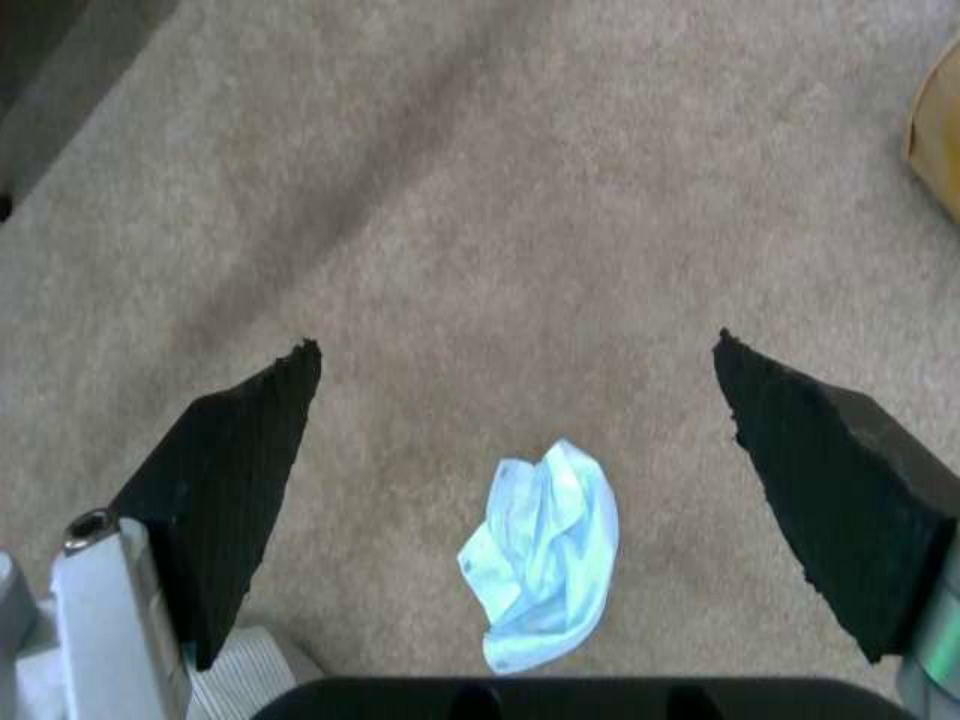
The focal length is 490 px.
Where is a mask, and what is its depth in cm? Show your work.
Location: (545, 556)
Edges: (464, 577), (619, 534)
Apparent size = sqrt((619 - 464)^2 + (577 - 534)^2) = 161 px
True size ≈ 11.3 cm
Depth = focal length * true size / apparent size = 490 * 11.3 / 161 = 34.4 cm
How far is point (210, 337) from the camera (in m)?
0.486
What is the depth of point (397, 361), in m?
0.400
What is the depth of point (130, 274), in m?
0.545
